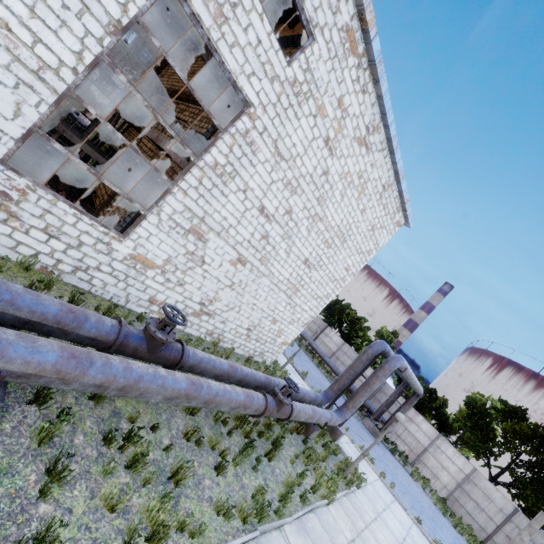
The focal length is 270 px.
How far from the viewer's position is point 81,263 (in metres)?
7.26

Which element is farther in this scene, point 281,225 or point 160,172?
point 281,225

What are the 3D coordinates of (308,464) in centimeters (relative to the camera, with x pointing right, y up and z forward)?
(122, -648, 916)

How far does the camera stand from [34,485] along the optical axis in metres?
3.46

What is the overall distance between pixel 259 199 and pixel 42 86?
227 inches

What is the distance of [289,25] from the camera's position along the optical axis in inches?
384

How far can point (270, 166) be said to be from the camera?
28.8 feet

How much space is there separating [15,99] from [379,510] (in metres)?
16.8

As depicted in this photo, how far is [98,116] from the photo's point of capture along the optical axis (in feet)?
19.7

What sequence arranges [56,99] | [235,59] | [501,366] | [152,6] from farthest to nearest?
[501,366] → [152,6] → [235,59] → [56,99]

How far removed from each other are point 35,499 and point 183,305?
6.65 metres

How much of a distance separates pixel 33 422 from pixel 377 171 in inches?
509

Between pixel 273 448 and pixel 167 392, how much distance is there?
4462 millimetres

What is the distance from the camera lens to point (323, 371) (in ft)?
89.1

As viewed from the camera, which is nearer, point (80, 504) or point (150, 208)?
point (80, 504)

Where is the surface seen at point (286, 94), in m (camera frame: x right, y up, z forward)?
(0.40, 5.12, 7.85)

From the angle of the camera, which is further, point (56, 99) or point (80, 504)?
point (56, 99)

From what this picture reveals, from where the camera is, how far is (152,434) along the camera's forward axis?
18.0ft

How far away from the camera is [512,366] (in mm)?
72562

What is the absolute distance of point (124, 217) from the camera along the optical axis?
10.6 metres

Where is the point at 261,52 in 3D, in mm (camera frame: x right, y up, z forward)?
(-271, 5611, 6945)

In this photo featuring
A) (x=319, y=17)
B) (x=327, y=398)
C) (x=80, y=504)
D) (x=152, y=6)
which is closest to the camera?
(x=80, y=504)

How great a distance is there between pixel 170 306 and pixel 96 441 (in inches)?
102
